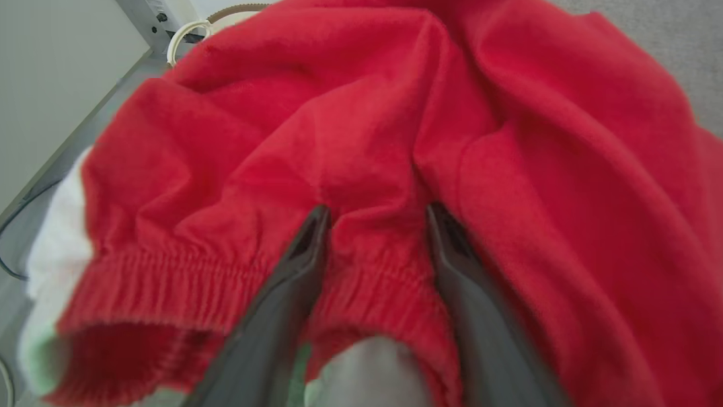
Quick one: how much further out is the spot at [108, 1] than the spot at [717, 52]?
About 42.8 cm.
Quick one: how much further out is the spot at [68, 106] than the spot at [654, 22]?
About 41.7 cm.
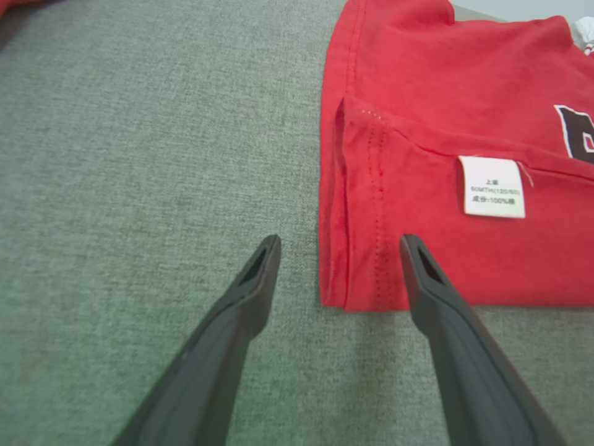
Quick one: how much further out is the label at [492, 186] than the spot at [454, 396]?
About 5.6 cm.
